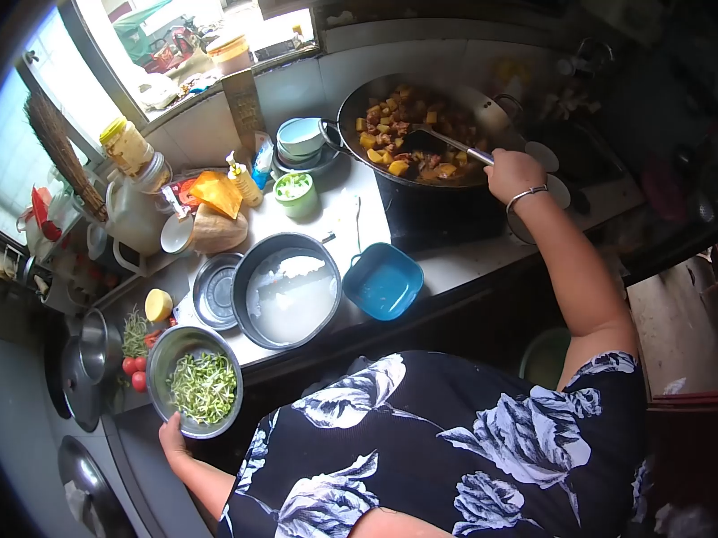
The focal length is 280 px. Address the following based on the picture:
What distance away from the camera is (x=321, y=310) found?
566 mm

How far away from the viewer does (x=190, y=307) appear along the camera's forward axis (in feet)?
2.16

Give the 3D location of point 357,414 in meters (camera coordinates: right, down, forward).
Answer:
(-0.003, 0.146, 0.250)

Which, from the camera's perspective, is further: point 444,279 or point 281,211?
point 281,211

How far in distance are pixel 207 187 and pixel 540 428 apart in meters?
0.76

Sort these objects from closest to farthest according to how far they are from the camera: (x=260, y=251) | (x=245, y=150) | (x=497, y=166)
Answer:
(x=497, y=166) → (x=260, y=251) → (x=245, y=150)

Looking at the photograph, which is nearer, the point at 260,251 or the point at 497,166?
the point at 497,166

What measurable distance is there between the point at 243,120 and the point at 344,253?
467 mm

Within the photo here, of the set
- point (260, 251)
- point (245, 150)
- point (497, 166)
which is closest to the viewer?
point (497, 166)

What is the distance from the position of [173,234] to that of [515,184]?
0.84 meters

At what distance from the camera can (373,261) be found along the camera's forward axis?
0.64 metres

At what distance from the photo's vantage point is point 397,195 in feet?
2.01

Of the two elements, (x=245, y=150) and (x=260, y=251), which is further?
(x=245, y=150)

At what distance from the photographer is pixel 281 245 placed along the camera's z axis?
58.6 cm

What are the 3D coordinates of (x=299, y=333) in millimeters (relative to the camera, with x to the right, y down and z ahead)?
(-125, 132, 554)

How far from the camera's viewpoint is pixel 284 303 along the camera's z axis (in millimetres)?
575

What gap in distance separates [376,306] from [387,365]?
1.028 feet

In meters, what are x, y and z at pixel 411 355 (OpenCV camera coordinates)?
(0.061, 0.102, 0.312)

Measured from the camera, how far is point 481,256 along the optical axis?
24.70 inches

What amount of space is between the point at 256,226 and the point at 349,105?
411mm

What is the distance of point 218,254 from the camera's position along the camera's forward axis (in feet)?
2.25

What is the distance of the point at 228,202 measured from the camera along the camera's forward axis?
0.63m

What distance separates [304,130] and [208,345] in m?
0.59
